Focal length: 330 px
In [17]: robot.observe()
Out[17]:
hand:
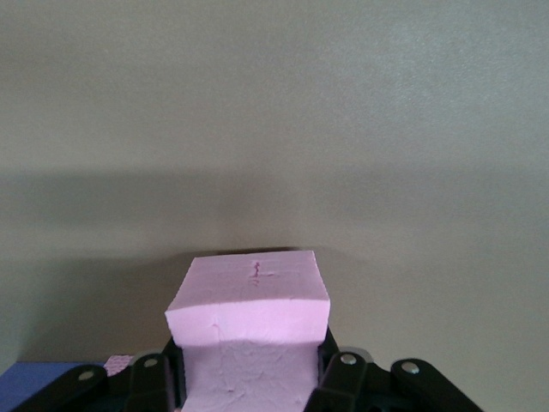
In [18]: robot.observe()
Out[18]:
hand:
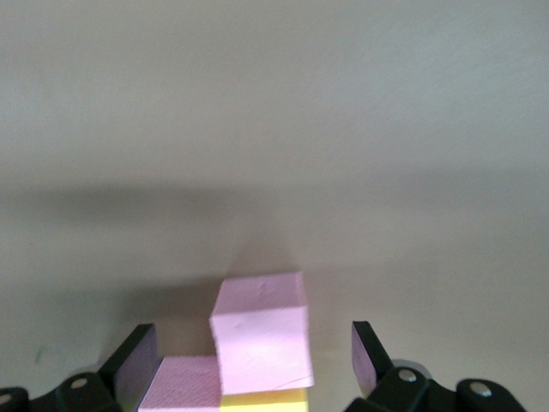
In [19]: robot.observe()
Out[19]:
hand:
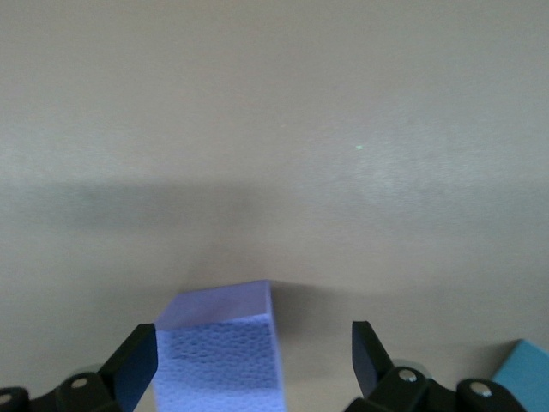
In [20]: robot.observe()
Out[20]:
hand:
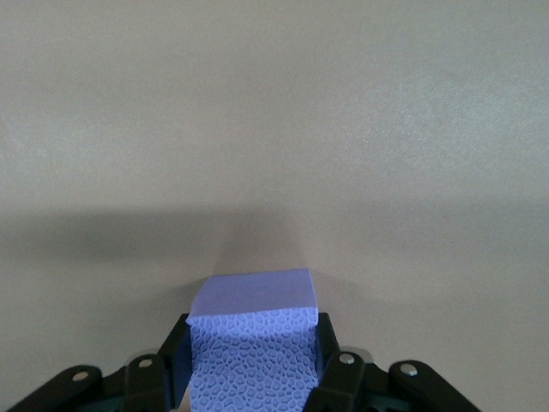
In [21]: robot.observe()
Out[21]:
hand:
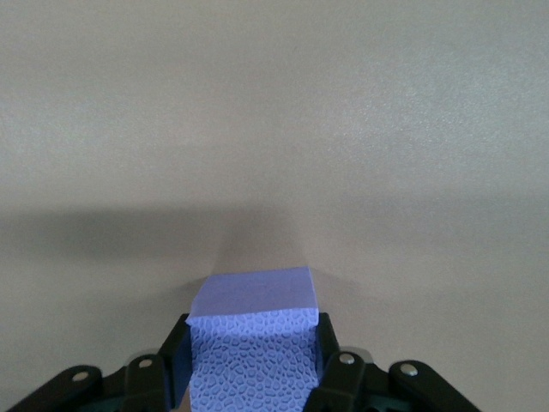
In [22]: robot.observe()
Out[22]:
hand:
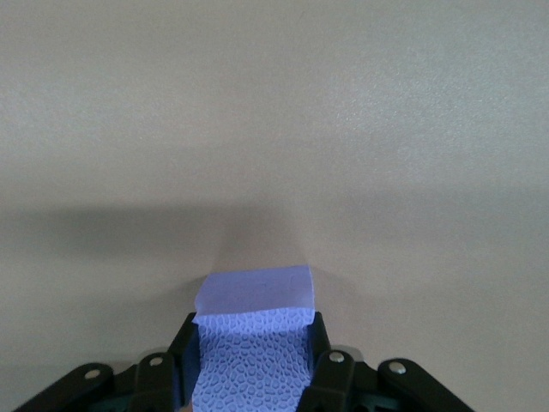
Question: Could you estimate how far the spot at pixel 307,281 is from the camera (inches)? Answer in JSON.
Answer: {"value_in": 6.9}

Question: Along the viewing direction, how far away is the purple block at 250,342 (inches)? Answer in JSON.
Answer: {"value_in": 5.5}

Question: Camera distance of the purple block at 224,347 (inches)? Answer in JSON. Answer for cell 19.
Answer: {"value_in": 6.2}

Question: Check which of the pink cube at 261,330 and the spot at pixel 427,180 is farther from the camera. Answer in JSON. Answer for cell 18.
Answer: {"value": "spot at pixel 427,180"}

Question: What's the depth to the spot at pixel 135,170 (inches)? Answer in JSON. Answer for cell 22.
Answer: {"value_in": 7.5}

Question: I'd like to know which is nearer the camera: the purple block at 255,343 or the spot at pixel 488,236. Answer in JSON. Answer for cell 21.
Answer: {"value": "purple block at 255,343"}

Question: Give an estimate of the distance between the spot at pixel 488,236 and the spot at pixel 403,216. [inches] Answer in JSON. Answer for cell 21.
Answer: {"value_in": 2.0}

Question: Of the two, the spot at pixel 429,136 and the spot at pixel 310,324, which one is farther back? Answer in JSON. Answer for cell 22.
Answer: {"value": "spot at pixel 429,136"}

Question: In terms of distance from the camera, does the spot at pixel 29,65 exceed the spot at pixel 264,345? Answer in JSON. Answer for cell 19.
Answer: {"value": true}

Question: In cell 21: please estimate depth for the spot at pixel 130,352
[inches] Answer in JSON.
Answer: {"value_in": 8.1}

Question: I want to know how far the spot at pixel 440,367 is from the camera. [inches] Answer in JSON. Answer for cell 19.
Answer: {"value_in": 8.7}

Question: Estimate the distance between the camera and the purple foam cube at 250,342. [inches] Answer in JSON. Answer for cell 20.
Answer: {"value_in": 5.5}

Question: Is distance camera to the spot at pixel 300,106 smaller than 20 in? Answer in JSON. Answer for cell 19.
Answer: {"value": true}

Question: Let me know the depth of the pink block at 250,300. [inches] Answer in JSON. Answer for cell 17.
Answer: {"value_in": 4.8}

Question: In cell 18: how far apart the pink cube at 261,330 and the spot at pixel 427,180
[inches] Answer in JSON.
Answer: {"value_in": 6.6}

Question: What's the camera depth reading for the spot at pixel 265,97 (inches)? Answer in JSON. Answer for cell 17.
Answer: {"value_in": 7.0}

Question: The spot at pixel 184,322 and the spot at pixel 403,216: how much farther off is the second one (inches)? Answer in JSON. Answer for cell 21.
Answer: {"value_in": 1.8}

